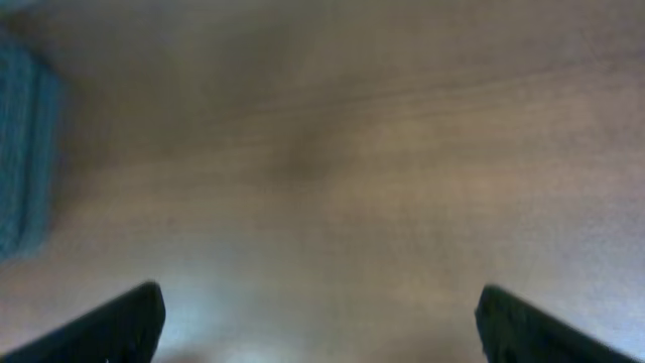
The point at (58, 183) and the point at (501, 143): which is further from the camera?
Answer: point at (58, 183)
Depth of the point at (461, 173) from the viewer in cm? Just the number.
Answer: 29.1
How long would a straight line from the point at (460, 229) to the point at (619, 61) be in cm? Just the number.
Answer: 18.0
